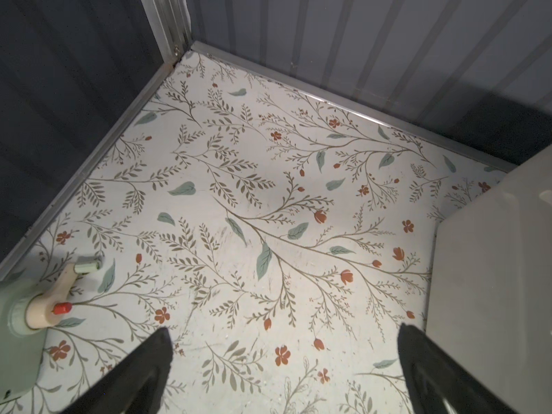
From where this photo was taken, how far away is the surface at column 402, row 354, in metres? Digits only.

0.090

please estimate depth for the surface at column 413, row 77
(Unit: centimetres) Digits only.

33.0

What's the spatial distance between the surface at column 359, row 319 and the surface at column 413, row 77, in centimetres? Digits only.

32.1

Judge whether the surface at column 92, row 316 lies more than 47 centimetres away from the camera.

no

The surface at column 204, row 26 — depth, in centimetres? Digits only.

39.7

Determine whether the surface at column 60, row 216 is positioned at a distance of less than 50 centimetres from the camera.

yes

